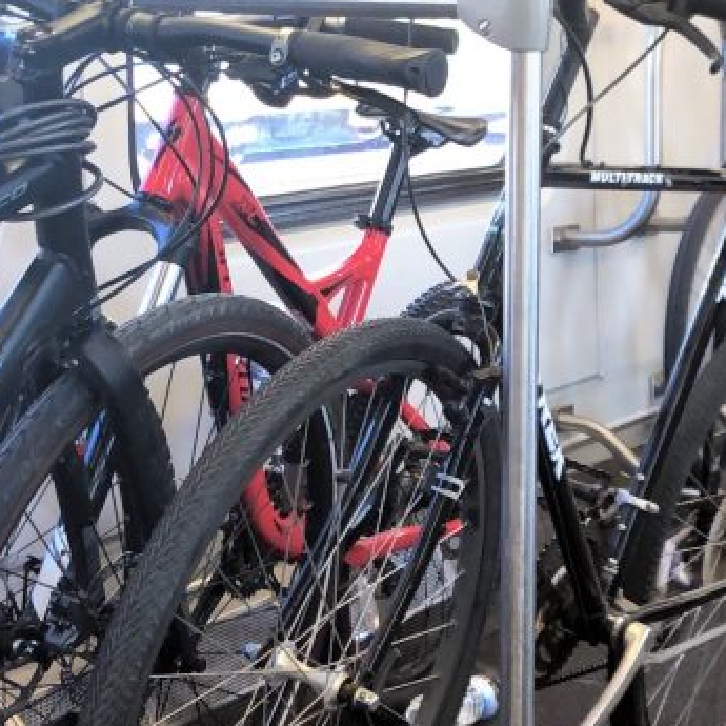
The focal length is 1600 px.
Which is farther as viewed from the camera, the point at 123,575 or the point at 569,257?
the point at 569,257

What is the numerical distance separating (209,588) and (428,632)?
13.3 inches

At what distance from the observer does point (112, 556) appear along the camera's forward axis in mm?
2092

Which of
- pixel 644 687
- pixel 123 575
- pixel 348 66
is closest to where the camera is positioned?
pixel 348 66

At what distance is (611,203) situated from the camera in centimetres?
442

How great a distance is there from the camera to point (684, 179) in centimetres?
244

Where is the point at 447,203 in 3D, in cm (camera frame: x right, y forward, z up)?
(21, 396, 40)

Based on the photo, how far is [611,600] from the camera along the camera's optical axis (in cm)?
250

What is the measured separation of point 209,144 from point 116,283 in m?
0.49

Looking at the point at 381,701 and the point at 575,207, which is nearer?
the point at 381,701

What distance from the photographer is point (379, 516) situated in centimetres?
224

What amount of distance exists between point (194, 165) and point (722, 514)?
108 centimetres

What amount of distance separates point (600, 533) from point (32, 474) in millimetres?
1181

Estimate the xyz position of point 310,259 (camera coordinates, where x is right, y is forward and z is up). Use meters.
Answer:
(-0.11, 3.48, 0.22)

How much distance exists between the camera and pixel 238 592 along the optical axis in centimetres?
209

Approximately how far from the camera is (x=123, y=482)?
1965mm

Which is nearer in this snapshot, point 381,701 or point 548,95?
point 381,701

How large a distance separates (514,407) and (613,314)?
287 centimetres

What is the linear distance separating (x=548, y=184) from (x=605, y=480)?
1.96 ft

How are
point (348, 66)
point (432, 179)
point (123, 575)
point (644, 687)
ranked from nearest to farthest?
point (348, 66) < point (123, 575) < point (644, 687) < point (432, 179)

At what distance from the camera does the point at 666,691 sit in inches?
112

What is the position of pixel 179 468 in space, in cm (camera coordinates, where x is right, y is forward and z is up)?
(-35, 309, -20)

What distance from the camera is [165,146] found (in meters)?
2.55
